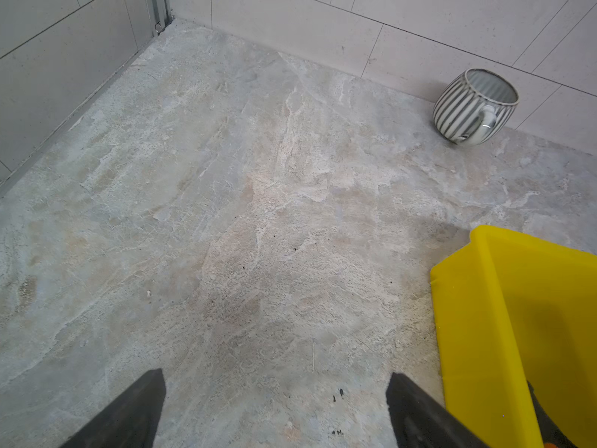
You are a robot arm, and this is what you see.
For this image, is the bin less than 0.7 m away from the camera?
yes
